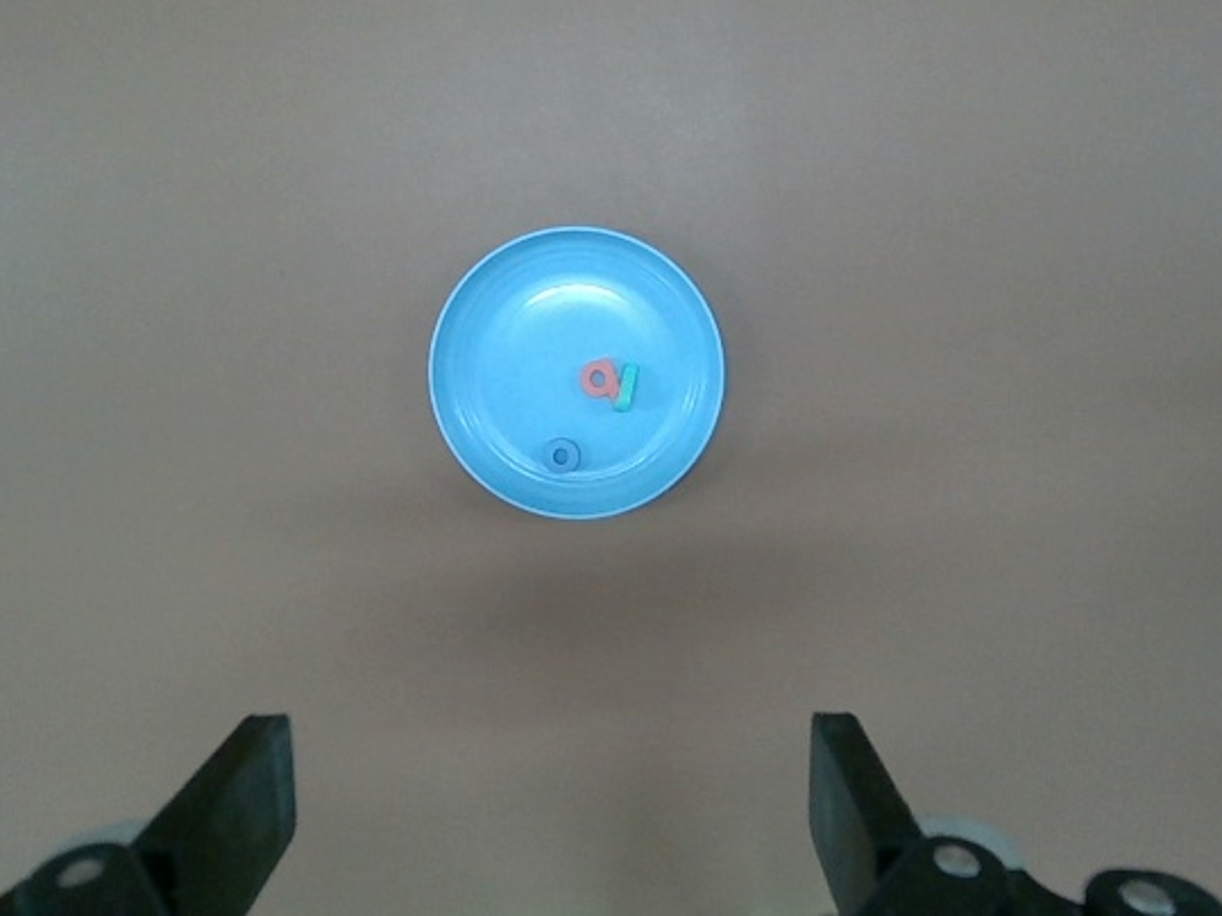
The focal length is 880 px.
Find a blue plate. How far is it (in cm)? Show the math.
Pixel: (574, 343)
Edge pixels: (429, 372), (724, 372)
Size in the image = 724 - 429 = 295 px
Real size ≈ 19.8 cm
Depth = focal length · real size / size in the image = 880 · 19.8 / 295 = 59.1 cm
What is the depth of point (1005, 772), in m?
0.66
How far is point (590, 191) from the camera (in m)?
0.59
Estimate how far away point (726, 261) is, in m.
0.60
